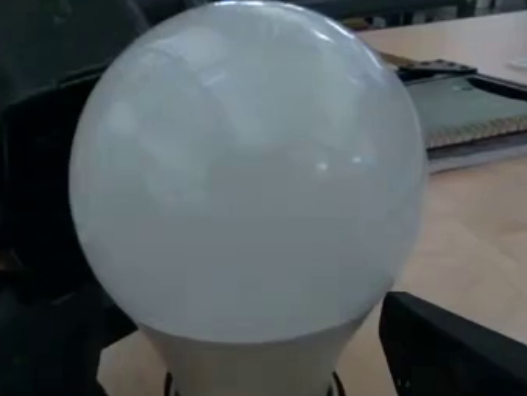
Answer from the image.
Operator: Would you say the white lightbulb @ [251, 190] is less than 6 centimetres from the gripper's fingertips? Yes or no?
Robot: Yes.
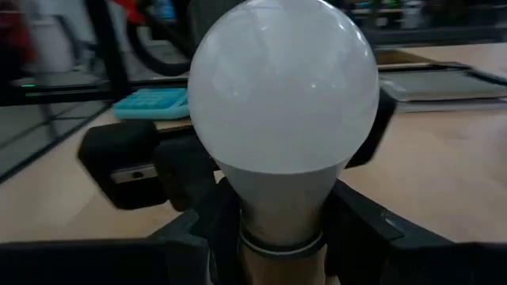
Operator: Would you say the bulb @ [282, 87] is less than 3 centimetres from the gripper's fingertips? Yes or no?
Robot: No.
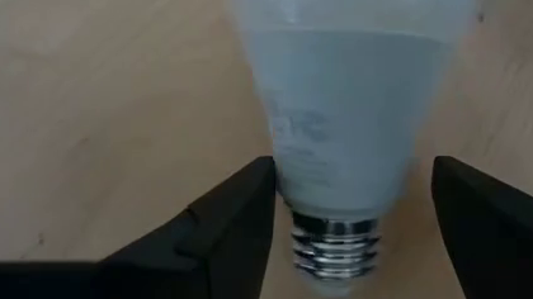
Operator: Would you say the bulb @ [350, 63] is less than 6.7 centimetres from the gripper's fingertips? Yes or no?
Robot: Yes.
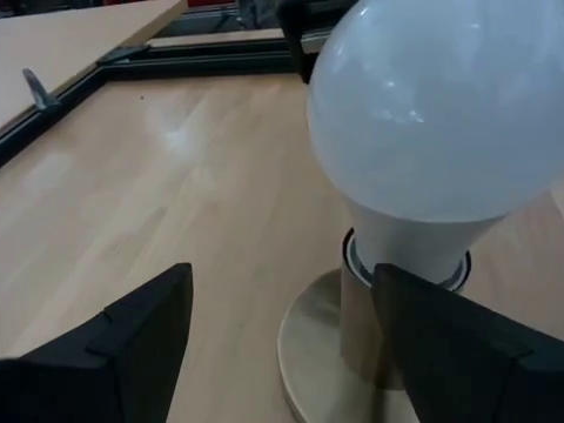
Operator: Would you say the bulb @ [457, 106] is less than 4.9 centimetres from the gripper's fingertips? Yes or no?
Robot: No.
